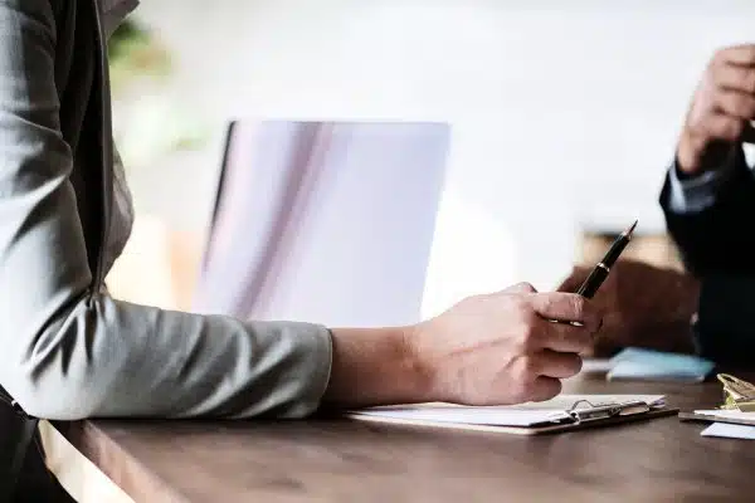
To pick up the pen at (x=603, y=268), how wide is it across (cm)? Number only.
1.0

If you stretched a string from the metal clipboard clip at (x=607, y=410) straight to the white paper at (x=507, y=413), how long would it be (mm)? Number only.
71

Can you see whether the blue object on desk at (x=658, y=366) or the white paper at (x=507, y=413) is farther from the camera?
blue object on desk

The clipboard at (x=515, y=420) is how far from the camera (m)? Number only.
1.081

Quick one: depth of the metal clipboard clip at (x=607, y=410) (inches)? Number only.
44.8

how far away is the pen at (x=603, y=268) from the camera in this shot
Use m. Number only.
1.163

